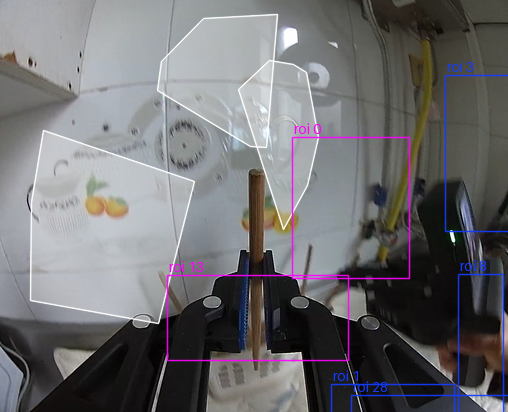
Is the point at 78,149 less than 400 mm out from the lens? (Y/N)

Y

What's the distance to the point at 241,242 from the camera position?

Somewhere near 351 mm.

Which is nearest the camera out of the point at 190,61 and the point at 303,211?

The point at 190,61 is nearer the lens.

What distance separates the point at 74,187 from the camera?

236 mm, roughly.

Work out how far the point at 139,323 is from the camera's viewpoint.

65 mm from the camera.

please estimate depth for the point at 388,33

Its depth is about 353 mm.

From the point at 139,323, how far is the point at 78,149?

Roughly 273 mm in a straight line.

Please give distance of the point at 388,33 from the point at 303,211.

It's about 477 mm.

